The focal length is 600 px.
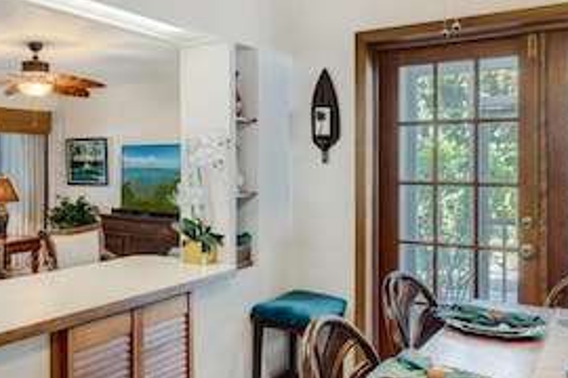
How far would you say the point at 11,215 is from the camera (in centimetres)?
724

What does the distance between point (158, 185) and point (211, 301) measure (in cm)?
373

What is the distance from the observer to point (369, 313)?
363cm

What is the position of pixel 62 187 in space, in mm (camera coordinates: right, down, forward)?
(-2938, -12, 7472)

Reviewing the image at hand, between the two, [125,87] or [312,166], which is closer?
[312,166]

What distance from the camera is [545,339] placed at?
2227 mm

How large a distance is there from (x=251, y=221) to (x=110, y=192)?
4.09 metres

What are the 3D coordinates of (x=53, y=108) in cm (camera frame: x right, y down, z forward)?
(-301, -105, 741)

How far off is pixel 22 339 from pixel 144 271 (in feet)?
3.49

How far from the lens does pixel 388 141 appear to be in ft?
12.3

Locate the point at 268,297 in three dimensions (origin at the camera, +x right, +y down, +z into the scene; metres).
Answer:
(-0.11, 0.65, 3.54)

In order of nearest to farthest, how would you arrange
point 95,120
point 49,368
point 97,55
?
1. point 49,368
2. point 97,55
3. point 95,120

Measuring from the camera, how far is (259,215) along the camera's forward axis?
11.3ft

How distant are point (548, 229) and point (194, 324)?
6.28 ft

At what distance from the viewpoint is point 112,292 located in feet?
7.53

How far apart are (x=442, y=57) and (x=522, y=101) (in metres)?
0.49

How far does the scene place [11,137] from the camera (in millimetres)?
7295

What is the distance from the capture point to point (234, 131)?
3197 millimetres

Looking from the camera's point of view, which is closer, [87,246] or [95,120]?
[87,246]

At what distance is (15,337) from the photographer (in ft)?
5.55

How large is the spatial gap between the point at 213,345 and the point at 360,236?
114cm

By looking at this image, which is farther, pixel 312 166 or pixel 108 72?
pixel 108 72

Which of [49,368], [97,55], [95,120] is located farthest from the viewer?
[95,120]
